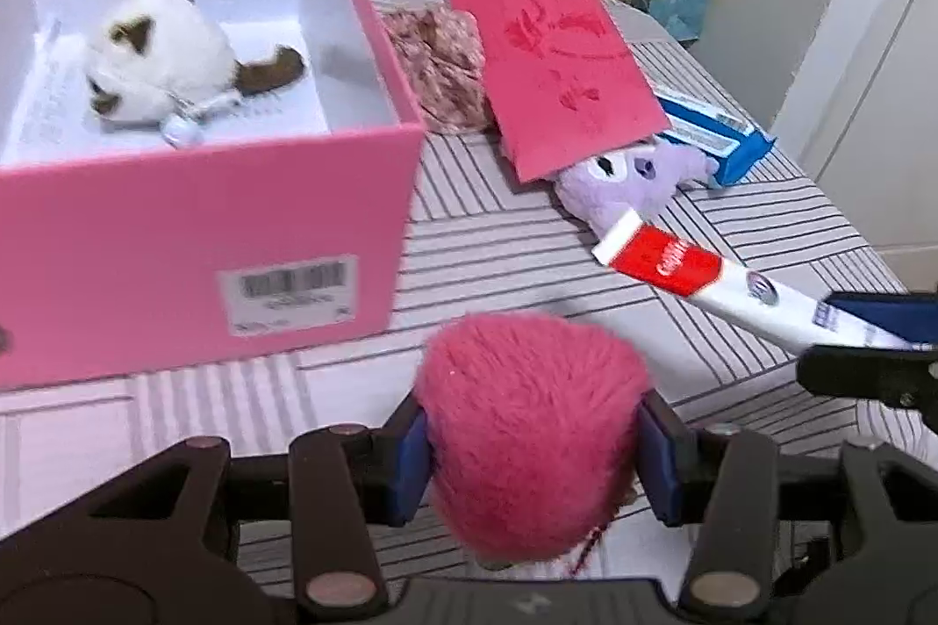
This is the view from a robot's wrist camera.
- What's the minimum gripper opening that fits around the pink pompom at column 528, row 404 (cm)? Answer in a sentence.
- Side to side, the width of the pink pompom at column 528, row 404 is about 4.4 centimeters.
- Give the depth of the pink pompom at column 528, row 404 relative to the camera. Answer in cm. Answer in a sentence.
- The distance between the lens and the pink pompom at column 528, row 404 is 13.1 centimeters.
- What depth does the camera see the pink box at (cm)? Answer in a sentence.
- Looking through the camera, the pink box is about 16.5 centimeters away.
